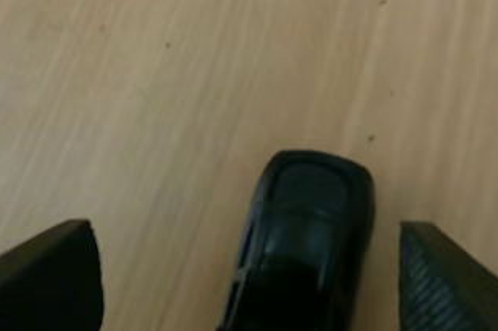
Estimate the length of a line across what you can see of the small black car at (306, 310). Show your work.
True span ≈ 2.6 cm
Edge pixels: (229, 294), (349, 320)
Span in the image = √((349 - 229)² + (320 - 294)²) = 123 px
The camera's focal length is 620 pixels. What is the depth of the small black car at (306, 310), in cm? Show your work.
Distance = focal length · true span / span in the image = 620 · 2.6 / 123 = 13.1 cm
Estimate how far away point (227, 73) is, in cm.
16.5
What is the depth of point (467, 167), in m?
0.152
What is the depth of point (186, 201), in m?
0.156
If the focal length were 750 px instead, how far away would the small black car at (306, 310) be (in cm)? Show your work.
Distance = focal length · true span / span in the image = 750 · 2.6 / 123 = 15.9 cm
